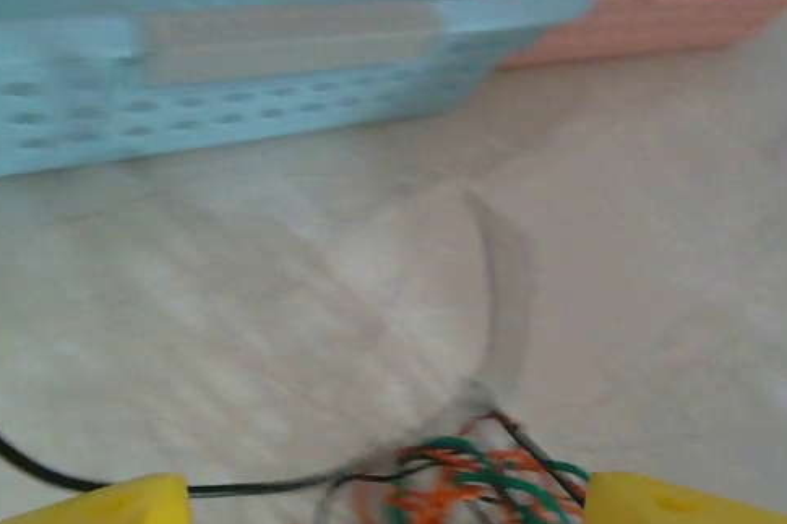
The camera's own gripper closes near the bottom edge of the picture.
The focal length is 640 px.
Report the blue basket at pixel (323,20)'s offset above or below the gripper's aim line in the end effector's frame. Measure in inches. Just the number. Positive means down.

-2

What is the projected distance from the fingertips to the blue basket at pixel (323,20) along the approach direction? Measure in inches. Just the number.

4

